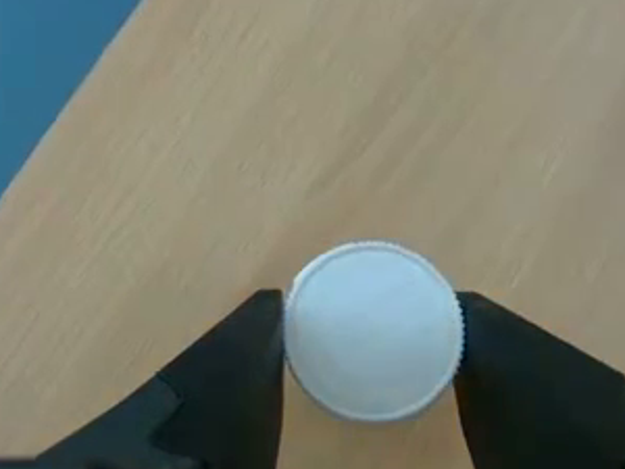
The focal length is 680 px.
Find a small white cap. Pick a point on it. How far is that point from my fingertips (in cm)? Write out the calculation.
Where the fingertips would meet: at (370, 321), depth ≈ 11.0 cm
Small white cap: at (373, 317), depth ≈ 9.6 cm
Forward = object depth - fingertip depth = 9.6 - 11.0 = -1.4 cm
Right of the fingertips ≈ -0.1 cm
Down from the fingertips ≈ -0.3 cm
Total distance = √(forward² + right² + down²) = √((-1.4)² + (-0.1)² + (-0.3)²) = 1.4 cm
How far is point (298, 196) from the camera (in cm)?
17.7
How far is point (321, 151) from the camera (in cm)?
18.0
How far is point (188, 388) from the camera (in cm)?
7.0
